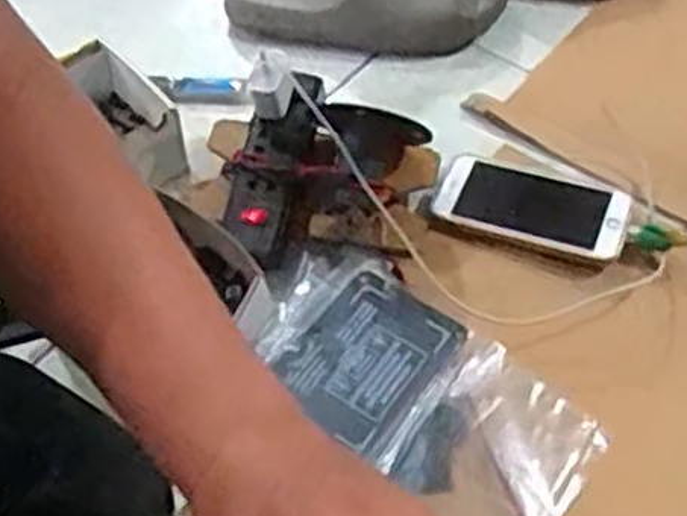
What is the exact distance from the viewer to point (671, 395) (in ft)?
2.410

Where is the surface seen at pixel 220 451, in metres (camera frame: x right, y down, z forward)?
(-0.046, 0.072, 0.369)

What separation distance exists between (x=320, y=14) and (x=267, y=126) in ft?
0.551

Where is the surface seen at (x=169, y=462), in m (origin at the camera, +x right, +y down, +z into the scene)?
(-0.066, 0.078, 0.378)

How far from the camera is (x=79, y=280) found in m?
0.392

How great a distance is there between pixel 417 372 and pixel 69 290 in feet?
1.233

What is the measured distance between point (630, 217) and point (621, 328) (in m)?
0.095

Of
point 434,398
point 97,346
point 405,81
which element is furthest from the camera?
point 405,81

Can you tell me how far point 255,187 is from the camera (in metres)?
0.787

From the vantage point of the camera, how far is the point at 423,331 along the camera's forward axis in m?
0.736

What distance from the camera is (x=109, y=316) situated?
38.8 cm

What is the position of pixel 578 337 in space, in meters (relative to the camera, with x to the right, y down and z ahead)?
(0.183, 0.062, 0.762)

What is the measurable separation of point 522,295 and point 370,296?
12.9 cm

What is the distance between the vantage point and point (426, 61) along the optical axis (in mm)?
931

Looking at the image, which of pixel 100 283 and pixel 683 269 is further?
pixel 683 269

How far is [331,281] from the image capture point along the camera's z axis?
0.763 meters

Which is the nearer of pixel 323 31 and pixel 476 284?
pixel 476 284

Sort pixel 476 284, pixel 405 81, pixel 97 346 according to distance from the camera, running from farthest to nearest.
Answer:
pixel 405 81 → pixel 476 284 → pixel 97 346

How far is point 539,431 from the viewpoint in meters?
0.699

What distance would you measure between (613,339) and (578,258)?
0.069 meters

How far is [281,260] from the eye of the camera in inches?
30.68

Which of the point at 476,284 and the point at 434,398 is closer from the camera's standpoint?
the point at 434,398

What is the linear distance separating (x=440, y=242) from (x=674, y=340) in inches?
7.78
